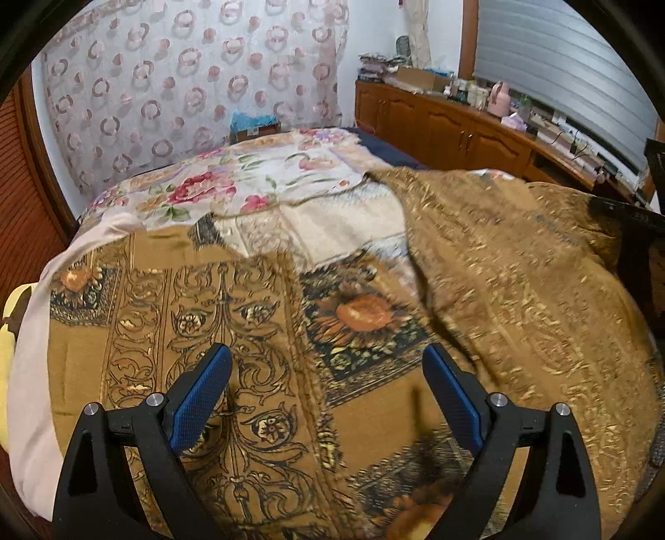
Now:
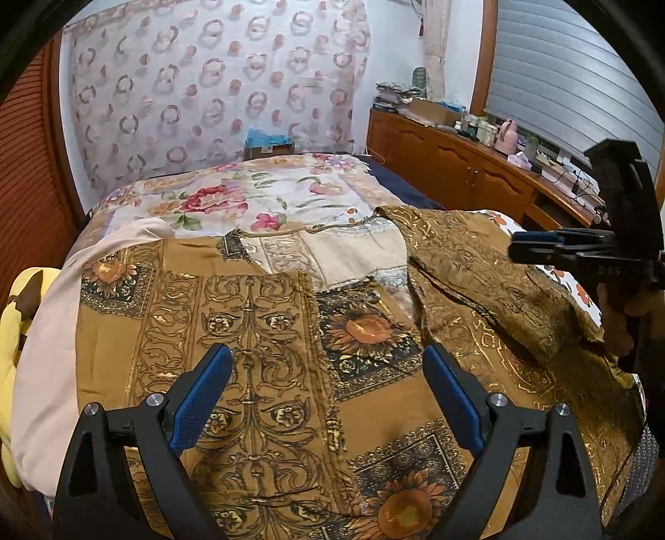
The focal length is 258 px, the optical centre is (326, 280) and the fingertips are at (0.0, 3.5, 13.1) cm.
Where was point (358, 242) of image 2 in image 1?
[348, 211]
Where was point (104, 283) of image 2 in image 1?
[72, 293]
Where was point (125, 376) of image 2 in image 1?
[95, 394]
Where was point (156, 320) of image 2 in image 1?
[124, 325]
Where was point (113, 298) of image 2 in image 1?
[80, 307]
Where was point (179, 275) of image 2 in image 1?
[147, 272]
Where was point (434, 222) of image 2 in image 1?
[432, 183]
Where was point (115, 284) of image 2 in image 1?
[82, 291]
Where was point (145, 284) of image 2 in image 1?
[111, 287]
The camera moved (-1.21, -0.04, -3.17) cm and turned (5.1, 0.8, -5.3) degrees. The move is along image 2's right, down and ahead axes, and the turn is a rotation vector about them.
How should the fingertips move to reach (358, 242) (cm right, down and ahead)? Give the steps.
Match in image 1: (348, 211)
Lens distortion: small
Without the rotation = (348, 211) rotated by (-5.1, -0.8, 5.3) degrees = (349, 237)
Shift in x = 349 - 358 = -9 px, too small to triangulate
Estimated depth ≈ 25.2 cm
Right of the camera = (x - centre x) · depth / focal length = (358 - 326) · 25.2 / 258 = 3.1 cm
Down from the camera = (y - centre y) · depth / focal length = (242 - 280) · 25.2 / 258 = -3.7 cm
From the fingertips = (right, down, depth) - fingertips = (3.1, -3.7, 25.2) - (0.0, 3.5, 13.1) = (3.1, -7.2, 12.1) cm
Between the fingers? no
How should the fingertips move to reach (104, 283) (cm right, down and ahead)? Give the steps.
Match in image 1: (72, 293)
Lens distortion: too large to triangulate
Estimated depth ≈ 14.5 cm
Right of the camera ≈ -17.2 cm
Down from the camera ≈ 0.3 cm
From the fingertips = (right, down, depth) - fingertips = (-17.2, 0.3, 14.5) - (0.0, 3.5, 13.1) = (-17.2, -3.2, 1.4) cm
Between the fingers? no
